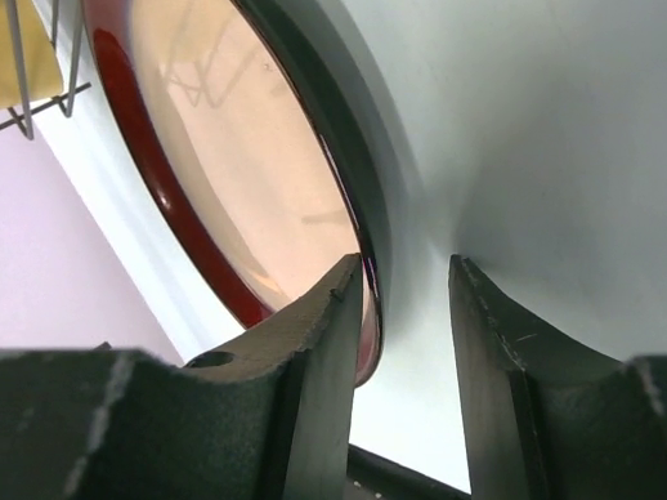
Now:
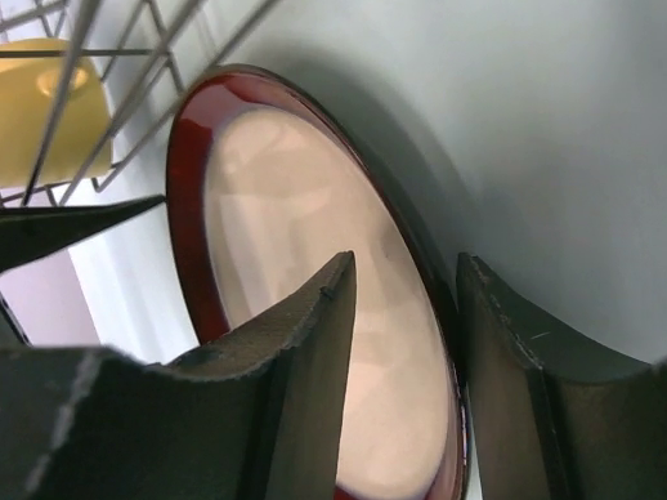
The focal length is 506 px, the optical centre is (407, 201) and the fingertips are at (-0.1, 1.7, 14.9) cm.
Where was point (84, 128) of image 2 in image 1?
[19, 50]
